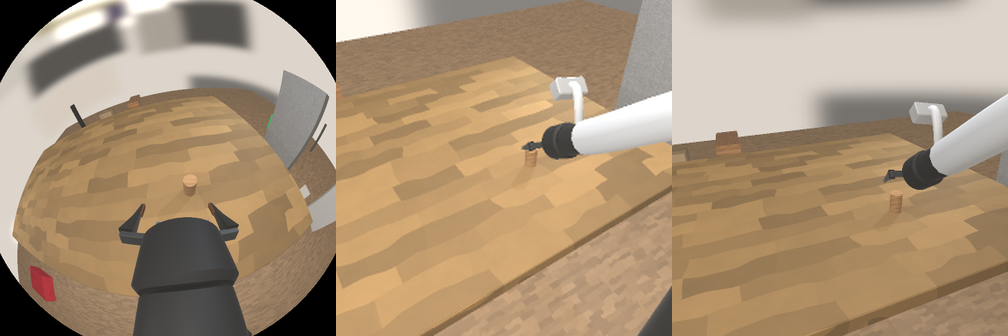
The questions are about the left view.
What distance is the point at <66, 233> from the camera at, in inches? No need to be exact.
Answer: Its depth is about 9 inches.
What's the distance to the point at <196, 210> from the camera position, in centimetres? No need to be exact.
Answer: Maybe 24 centimetres.
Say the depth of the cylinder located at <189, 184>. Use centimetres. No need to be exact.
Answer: Roughly 23 centimetres from the viewpoint.
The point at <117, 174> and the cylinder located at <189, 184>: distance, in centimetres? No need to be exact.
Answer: 23 centimetres
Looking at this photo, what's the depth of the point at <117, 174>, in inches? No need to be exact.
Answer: The depth is 13 inches.
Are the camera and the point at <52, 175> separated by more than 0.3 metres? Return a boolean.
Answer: True
